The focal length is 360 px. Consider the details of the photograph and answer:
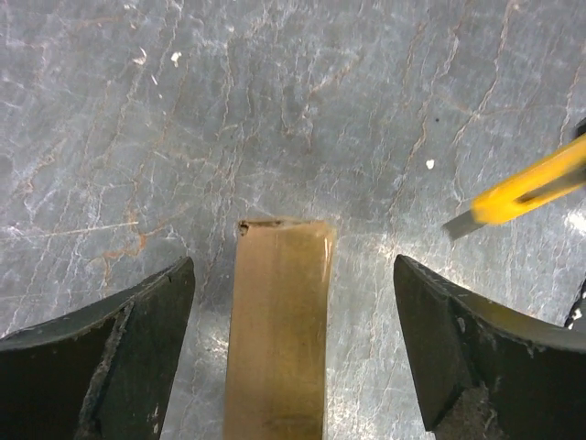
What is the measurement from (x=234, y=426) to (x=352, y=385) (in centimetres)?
15.0

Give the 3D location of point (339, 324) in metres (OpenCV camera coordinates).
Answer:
(0.028, 0.072, 0.250)

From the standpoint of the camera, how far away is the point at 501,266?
0.267 metres

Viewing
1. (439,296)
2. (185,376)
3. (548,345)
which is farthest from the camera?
(185,376)

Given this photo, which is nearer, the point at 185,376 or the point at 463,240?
the point at 185,376

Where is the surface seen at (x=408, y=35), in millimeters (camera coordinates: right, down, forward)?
(87, -146, 280)

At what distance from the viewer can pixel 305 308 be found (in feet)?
0.388

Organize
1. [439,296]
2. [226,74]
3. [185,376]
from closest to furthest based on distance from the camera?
[439,296], [185,376], [226,74]

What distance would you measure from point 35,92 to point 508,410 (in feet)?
1.018

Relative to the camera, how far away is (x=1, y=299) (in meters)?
0.229

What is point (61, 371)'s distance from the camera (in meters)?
0.065

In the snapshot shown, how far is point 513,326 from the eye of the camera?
78 millimetres

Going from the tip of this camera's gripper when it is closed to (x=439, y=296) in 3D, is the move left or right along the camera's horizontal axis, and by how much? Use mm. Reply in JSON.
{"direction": "right", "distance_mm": 43}

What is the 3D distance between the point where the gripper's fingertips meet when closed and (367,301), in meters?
0.122

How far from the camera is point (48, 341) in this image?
6.7 centimetres

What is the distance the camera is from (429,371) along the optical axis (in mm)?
110

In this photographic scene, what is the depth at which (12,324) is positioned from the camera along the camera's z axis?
0.228 meters

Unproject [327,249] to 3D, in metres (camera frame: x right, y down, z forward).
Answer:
(0.010, 0.010, 0.121)

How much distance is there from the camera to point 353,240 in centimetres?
25.8

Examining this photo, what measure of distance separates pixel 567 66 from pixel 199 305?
34.5cm

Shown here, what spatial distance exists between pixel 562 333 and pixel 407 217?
0.193 metres

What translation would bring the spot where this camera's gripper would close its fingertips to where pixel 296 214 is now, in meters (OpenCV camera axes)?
(0.001, -0.024, 0.106)

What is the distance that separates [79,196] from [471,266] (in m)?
0.282

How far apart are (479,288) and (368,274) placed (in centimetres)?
8.5

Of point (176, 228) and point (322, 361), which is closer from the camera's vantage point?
point (322, 361)

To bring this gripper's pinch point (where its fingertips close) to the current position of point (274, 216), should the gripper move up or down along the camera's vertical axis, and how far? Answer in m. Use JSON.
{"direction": "up", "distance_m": 0.022}

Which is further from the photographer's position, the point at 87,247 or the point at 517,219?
the point at 517,219
